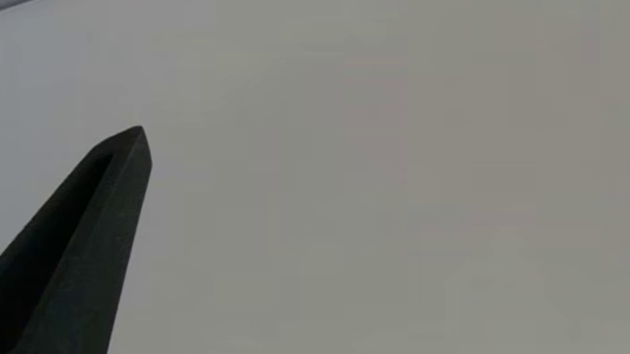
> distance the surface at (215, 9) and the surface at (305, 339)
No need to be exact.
29 centimeters
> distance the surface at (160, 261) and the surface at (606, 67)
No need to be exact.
31 centimeters
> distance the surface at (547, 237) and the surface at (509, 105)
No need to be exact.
10 centimeters
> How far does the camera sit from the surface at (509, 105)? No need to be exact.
41 centimeters
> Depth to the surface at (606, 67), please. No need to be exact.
41 centimeters
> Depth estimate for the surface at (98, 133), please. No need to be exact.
46 centimeters
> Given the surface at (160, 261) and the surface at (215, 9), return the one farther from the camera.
the surface at (215, 9)
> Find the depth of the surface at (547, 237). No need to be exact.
34 centimeters
